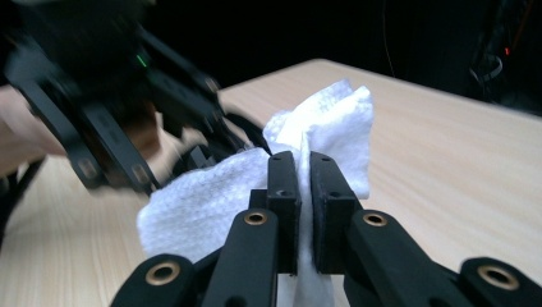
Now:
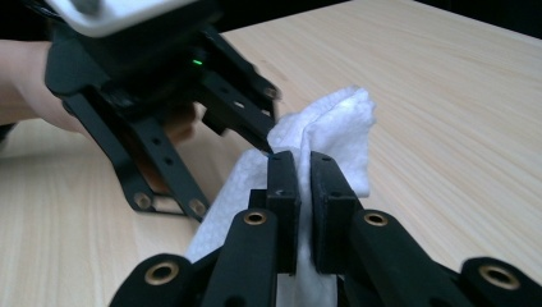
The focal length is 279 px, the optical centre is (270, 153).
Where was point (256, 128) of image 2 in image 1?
moved
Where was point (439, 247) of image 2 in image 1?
hidden
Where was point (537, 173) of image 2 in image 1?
[398, 176]
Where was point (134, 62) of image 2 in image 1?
moved
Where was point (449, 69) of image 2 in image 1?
hidden
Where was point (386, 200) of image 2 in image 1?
hidden
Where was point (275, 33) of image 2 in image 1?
[231, 98]
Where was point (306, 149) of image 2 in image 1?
moved
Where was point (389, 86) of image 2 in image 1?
hidden
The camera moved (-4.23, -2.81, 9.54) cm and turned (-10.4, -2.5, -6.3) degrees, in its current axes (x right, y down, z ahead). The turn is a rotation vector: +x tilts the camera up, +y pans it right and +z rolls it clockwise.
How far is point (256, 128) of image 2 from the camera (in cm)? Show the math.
Match in image 1: it moved, so can't triangulate
Depth by eye ≈ 14.4 cm
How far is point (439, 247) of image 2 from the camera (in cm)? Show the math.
Match in image 1: hidden, so can't triangulate
Depth by eye ≈ 16.5 cm
